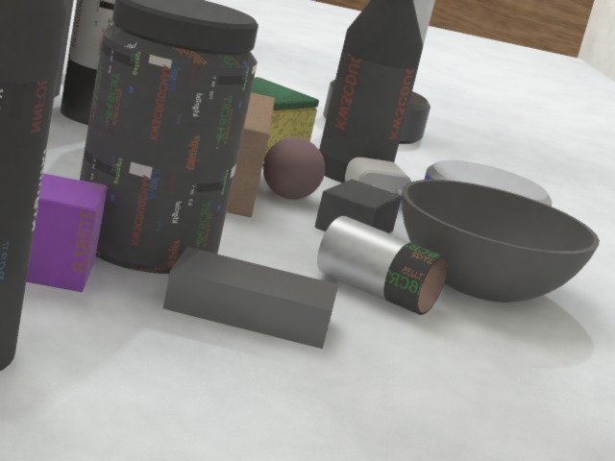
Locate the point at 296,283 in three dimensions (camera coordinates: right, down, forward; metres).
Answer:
(-0.005, 0.025, 0.533)

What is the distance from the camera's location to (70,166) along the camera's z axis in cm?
69.0

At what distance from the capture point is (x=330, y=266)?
1.947ft

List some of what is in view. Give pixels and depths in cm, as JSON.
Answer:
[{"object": "jar", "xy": [167, 127], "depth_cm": 52.8}, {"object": "battery", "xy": [382, 264], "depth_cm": 57.6}]

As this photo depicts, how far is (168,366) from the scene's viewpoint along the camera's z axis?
46.7cm

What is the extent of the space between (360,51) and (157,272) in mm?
274

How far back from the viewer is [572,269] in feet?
1.99

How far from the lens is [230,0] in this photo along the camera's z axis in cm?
153.1

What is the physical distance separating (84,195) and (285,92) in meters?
0.34

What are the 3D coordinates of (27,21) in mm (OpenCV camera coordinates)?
(-94, -70, 380)

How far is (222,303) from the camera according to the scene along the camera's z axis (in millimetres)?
516

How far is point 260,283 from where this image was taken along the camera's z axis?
52.3cm

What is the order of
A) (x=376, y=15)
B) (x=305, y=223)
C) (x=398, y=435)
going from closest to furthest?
(x=398, y=435), (x=305, y=223), (x=376, y=15)

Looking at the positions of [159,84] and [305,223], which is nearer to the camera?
[159,84]

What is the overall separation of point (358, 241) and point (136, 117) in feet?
0.44

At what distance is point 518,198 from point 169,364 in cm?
29.6

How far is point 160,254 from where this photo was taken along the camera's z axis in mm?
549

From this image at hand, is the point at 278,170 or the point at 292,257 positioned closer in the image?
the point at 292,257
